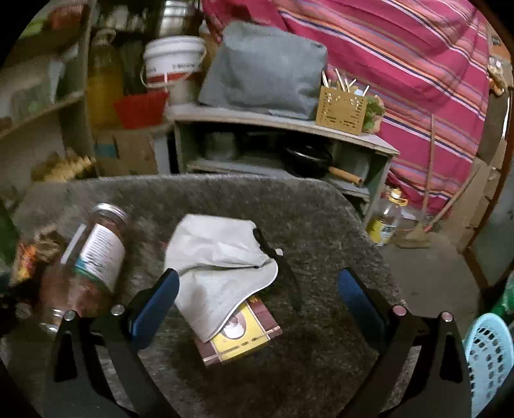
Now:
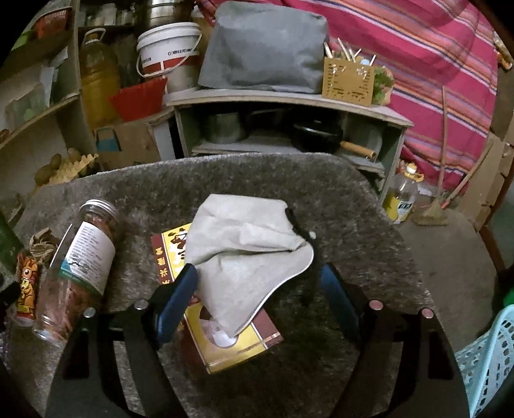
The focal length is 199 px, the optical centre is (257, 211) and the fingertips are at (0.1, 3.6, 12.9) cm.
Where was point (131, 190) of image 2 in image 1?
[136, 199]
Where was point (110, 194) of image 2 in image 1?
[116, 200]
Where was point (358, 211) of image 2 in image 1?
[343, 232]
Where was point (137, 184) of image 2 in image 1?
[142, 194]
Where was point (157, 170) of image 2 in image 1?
[162, 183]
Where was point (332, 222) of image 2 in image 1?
[320, 241]
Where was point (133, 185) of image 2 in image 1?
[138, 195]
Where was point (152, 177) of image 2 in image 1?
[157, 189]
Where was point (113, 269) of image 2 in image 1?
[122, 271]
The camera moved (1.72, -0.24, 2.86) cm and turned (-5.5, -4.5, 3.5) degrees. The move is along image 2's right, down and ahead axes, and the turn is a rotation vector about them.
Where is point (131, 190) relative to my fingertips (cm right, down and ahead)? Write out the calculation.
In image 1: (136, 199)
Lens distortion: too large to triangulate
Estimated depth: about 23.1 cm
Right of the camera: about -17.4 cm
Down from the camera: about -2.8 cm
From the fingertips = (right, down, depth) - fingertips = (-17.4, -2.8, 23.1) - (0.1, 3.6, 12.9) = (-17.5, -6.4, 10.2) cm
Would the fingertips close on that exact spot? no
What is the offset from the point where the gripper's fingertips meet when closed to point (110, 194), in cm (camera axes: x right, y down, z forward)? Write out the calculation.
In image 1: (116, 200)
Lens distortion: too large to triangulate
Estimated depth: about 22.5 cm
Right of the camera: about -21.0 cm
Down from the camera: about -2.4 cm
From the fingertips = (right, down, depth) - fingertips = (-21.0, -2.4, 22.5) - (0.1, 3.6, 12.9) = (-21.1, -6.0, 9.6) cm
Would the fingertips close on that exact spot? no
